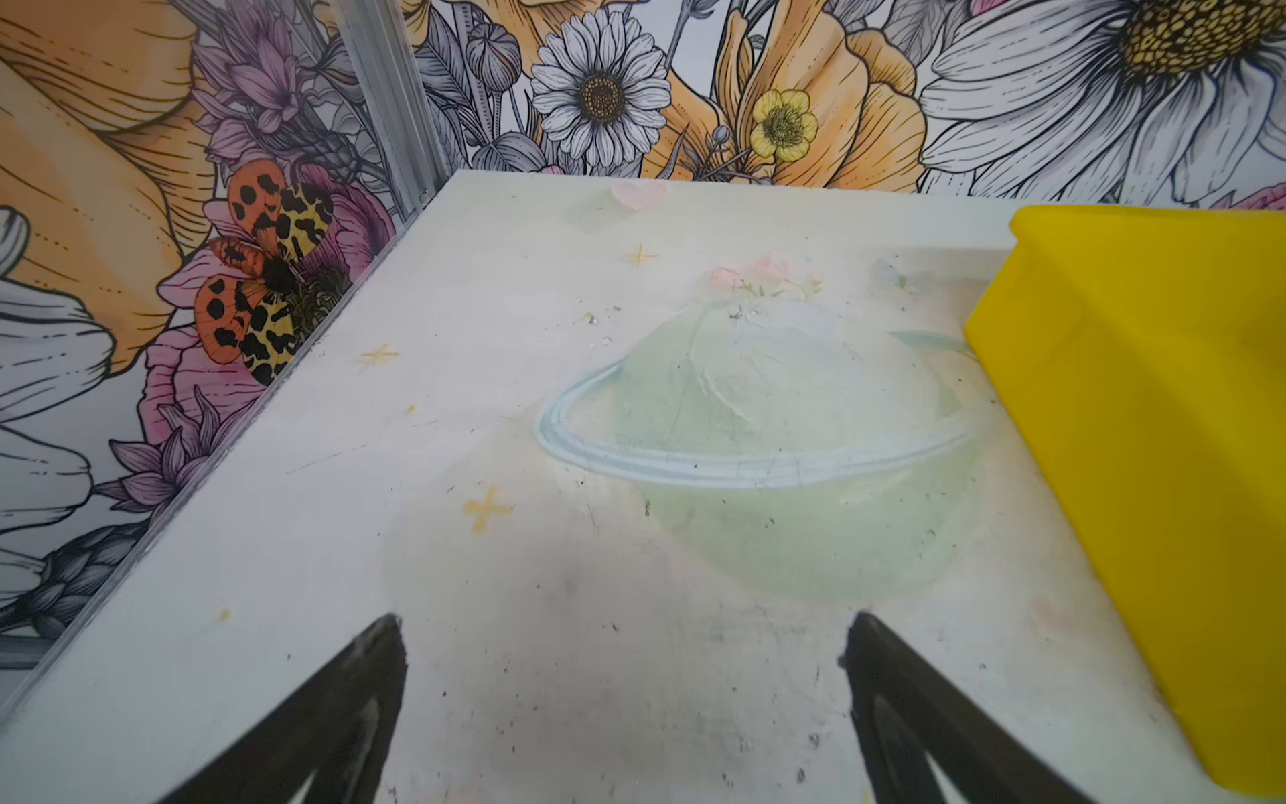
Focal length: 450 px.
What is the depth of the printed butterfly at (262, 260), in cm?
31.2
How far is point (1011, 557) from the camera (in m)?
0.201
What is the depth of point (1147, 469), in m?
0.172
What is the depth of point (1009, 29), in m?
0.341
